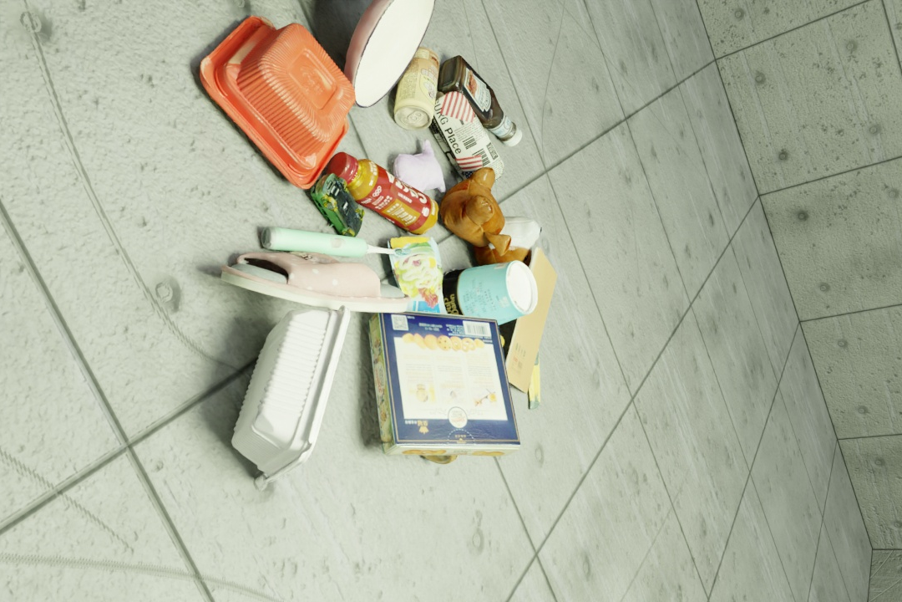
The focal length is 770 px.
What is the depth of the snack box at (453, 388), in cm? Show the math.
Edges: (374, 390), (510, 390)
Real span ≈ 17.4 cm
Apparent span = 510 − 374 = 136 px
Depth = focal length × real span ÷ apparent span = 770 × 17.4 ÷ 136 = 98.5 cm
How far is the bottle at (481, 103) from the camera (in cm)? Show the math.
Edges: (441, 64), (519, 142)
Real span ≈ 18.4 cm
Apparent span = √((519 − 441)² + (142 − 64)²) = 110 px
Depth = focal length × real span ÷ apparent span = 770 × 18.4 ÷ 110 = 128.8 cm
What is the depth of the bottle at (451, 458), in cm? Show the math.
Edges: (502, 335), (427, 460)
Real span ≈ 20.2 cm
Apparent span = √((502 − 427)² + (460 − 335)²) = 146 px
Depth = focal length × real span ÷ apparent span = 770 × 20.2 ÷ 146 = 106.5 cm
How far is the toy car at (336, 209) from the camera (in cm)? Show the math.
Edges: (318, 179), (357, 235)
Real span ≈ 8.6 cm
Apparent span = √((357 − 318)² + (235 − 179)²) = 68 px
Depth = focal length × real span ÷ apparent span = 770 × 8.6 ÷ 68 = 97.4 cm
